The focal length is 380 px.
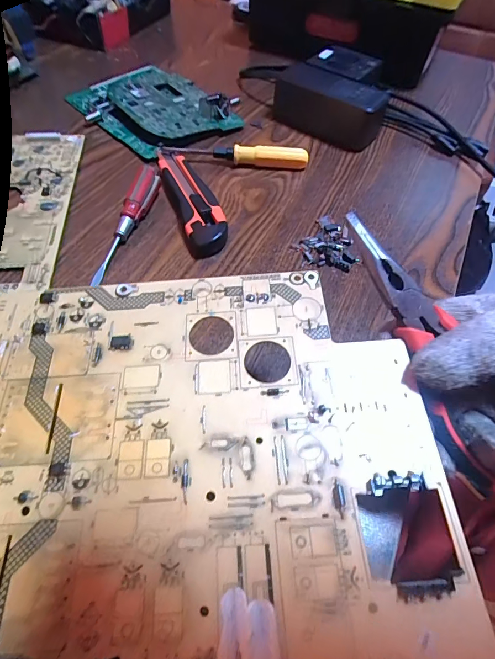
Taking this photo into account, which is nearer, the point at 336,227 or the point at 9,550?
the point at 9,550

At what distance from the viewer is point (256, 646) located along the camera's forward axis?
5.44 inches

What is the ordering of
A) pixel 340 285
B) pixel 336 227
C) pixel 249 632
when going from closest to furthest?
1. pixel 249 632
2. pixel 340 285
3. pixel 336 227

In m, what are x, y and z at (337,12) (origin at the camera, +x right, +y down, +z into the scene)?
(0.125, -0.441, 0.529)

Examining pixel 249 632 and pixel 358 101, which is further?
pixel 358 101

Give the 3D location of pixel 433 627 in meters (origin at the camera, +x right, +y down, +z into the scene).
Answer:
(0.069, 0.110, 0.141)

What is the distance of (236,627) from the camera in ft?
0.463

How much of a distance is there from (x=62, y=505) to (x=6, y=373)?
0.253ft

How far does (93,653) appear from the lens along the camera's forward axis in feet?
0.454

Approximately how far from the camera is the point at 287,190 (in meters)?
0.406

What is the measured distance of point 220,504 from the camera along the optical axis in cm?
16.4

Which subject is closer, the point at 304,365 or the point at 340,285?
the point at 304,365

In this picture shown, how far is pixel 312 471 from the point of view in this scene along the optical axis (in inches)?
6.68

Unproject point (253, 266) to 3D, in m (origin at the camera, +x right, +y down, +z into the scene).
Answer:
(0.006, -0.058, 0.347)

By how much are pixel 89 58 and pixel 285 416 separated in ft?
2.058

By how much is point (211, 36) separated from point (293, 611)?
72.5 centimetres

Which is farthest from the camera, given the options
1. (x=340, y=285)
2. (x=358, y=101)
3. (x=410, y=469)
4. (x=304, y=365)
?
(x=358, y=101)

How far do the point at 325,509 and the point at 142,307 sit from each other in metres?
0.141

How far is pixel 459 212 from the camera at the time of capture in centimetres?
39.4

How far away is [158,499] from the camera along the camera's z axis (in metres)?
0.164

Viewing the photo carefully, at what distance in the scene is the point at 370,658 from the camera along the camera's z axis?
0.137 metres

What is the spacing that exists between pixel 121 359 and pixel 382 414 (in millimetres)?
134

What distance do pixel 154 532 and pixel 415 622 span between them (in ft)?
0.345
